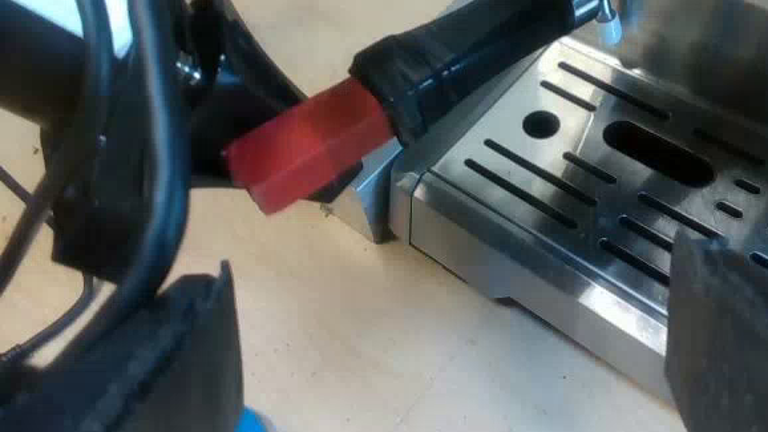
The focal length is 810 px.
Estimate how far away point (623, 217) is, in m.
0.368
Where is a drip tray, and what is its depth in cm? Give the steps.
Position in the image: (560, 201)
Edge pixels: (567, 333), (701, 105)
Size in the image = √((701 - 567)² + (333 - 105)²) = 264 px
Real size ≈ 13.0 cm
Distance from the camera = focal length · real size / size in the image = 810 · 13.0 / 264 = 39.9 cm
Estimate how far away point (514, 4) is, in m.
0.288
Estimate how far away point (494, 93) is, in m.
0.432
